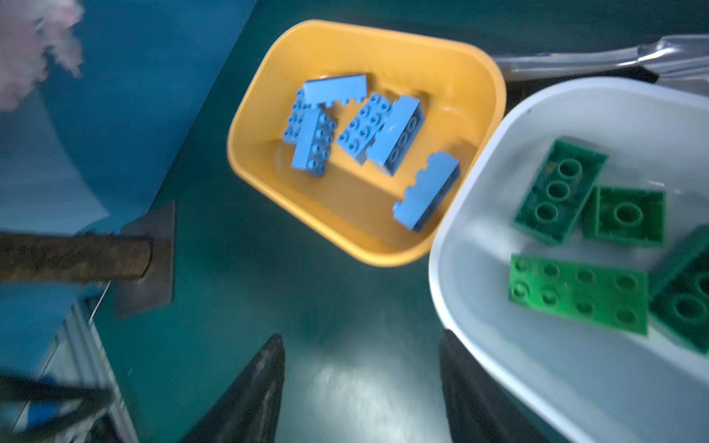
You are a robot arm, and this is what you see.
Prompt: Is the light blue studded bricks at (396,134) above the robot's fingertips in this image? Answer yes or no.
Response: Yes.

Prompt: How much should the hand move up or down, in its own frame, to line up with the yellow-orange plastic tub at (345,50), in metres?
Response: Go 0.104m up.

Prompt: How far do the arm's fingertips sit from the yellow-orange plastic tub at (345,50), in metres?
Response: 0.256m away.

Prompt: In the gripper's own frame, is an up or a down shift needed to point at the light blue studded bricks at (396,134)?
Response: Go up.

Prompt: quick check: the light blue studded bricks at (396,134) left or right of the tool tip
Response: Right, I think.

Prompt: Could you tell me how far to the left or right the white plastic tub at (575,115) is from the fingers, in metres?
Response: Maybe 0.144m right.

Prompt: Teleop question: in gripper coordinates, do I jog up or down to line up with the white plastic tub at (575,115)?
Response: The gripper should go up.

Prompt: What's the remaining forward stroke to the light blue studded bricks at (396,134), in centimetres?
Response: Looks like 16.0cm.

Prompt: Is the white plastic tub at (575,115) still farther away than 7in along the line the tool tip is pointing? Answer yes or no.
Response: No.

